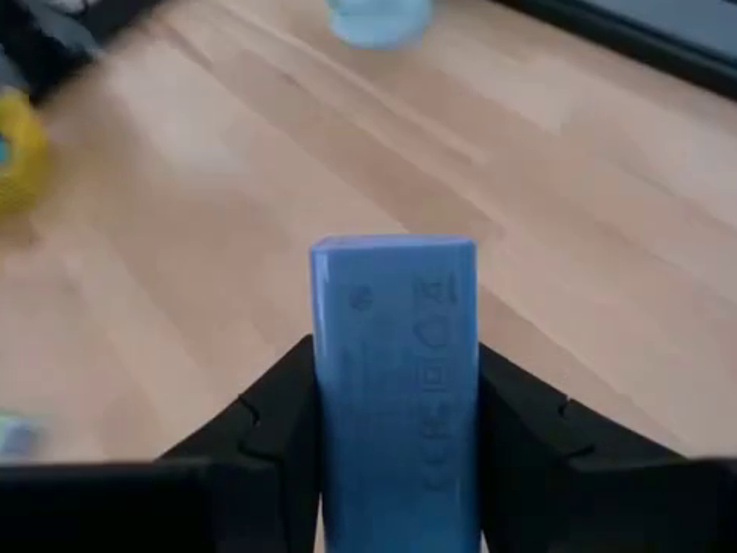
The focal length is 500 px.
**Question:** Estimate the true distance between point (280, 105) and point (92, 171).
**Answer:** I get 20.5 cm.

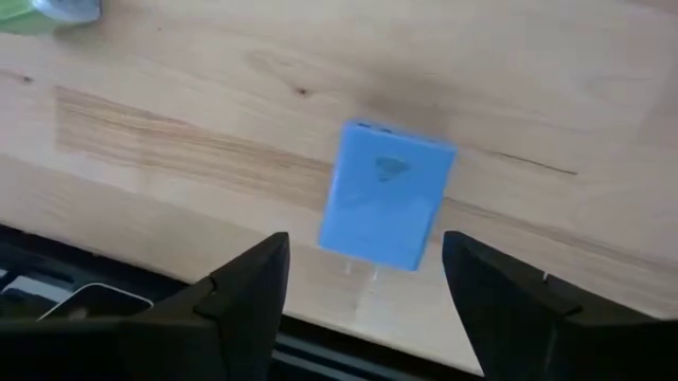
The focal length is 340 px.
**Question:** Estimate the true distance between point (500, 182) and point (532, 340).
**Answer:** I get 10.1 cm.

